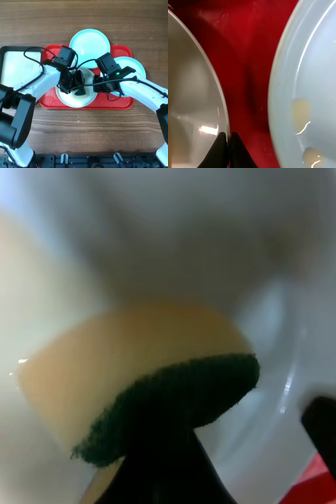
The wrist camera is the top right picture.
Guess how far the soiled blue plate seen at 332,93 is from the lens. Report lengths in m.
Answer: 0.095 metres
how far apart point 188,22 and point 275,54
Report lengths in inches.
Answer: 2.4 inches
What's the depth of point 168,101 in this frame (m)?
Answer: 0.107 metres
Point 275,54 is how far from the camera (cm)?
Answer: 9.5 centimetres
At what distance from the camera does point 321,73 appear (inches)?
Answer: 3.7 inches
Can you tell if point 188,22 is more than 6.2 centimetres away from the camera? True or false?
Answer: true
